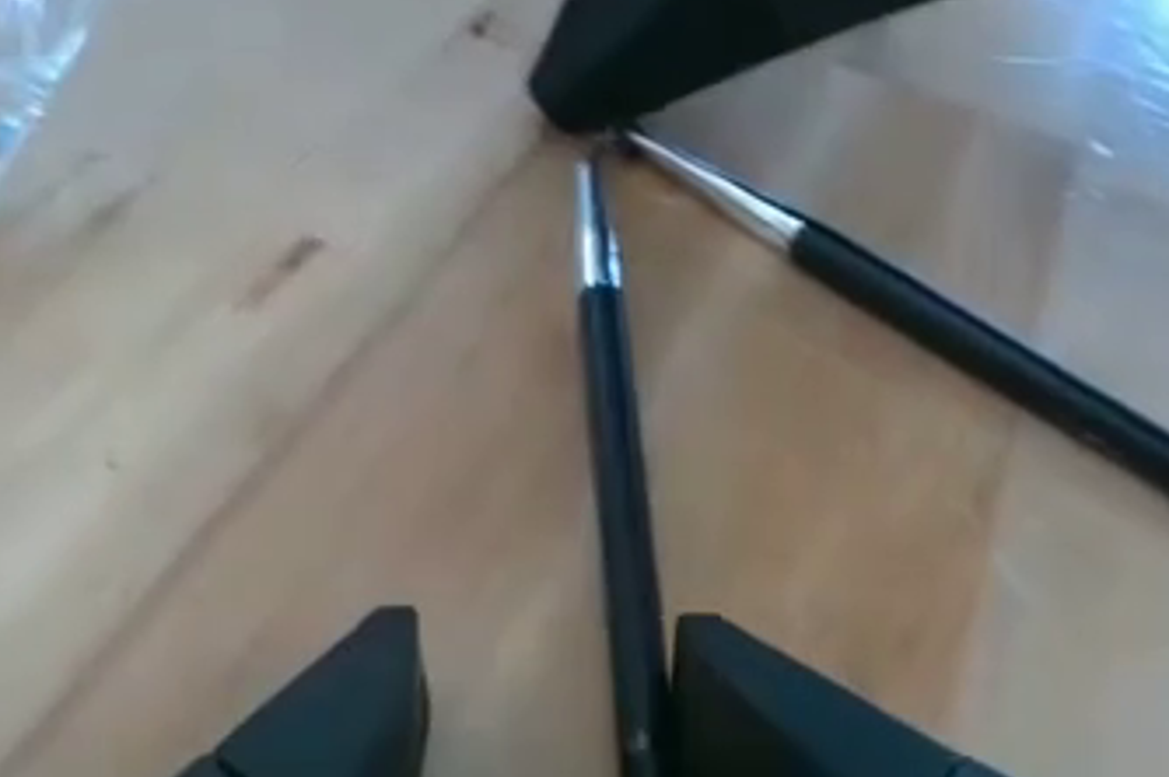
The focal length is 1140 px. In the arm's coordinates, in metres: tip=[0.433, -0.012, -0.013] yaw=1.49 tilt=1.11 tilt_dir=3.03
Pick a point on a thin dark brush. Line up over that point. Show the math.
Thin dark brush: pixel (614, 498)
Where the gripper would land: (544, 710)
Offset right in the image ≈ 0.010 m
Offset up in the image ≈ 0.026 m
Image right, in the arm's axes = (cos(yaw), sin(yaw)) = (cos(1.49), sin(1.49)) = (0.081, 0.997)
Image up, in the arm's axes = (-sin(yaw), cos(yaw)) = (-0.997, 0.081)
Move = offset right × image right + offset up × image up = 0.010 × (0.081, 0.997) + 0.026 × (-0.997, 0.081) = (-0.025, 0.012) m
New position = tip + move = (0.433, -0.012) + (-0.025, 0.012) = (0.408, 0.000) m
Distance to move = √((-0.025)² + 0.012²) = 0.028 m
Lined up to begin with (within 0.02 m)? 0.028 ≥ 0.02, so no
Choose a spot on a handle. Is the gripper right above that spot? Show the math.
Handle: pixel (1072, 428)
Where the gripper would land: (544, 710)
Offset right in the image ≈ 0.069 m
Offset up in the image ≈ 0.041 m
Image right, in the arm's axes = (cos(yaw), sin(yaw)) = (cos(1.49), sin(1.49)) = (0.081, 0.997)
Image up, in the arm's axes = (-sin(yaw), cos(yaw)) = (-0.997, 0.081)
Move = offset right × image right + offset up × image up = 0.069 × (0.081, 0.997) + 0.041 × (-0.997, 0.081) = (-0.035, 0.072) m
New position = tip + move = (0.433, -0.012) + (-0.035, 0.072) = (0.398, 0.060) m
Distance to move = √((-0.035)² + 0.072²) = 0.080 m
Lined up (within 0.02 m)? 0.080 ≥ 0.02, so no
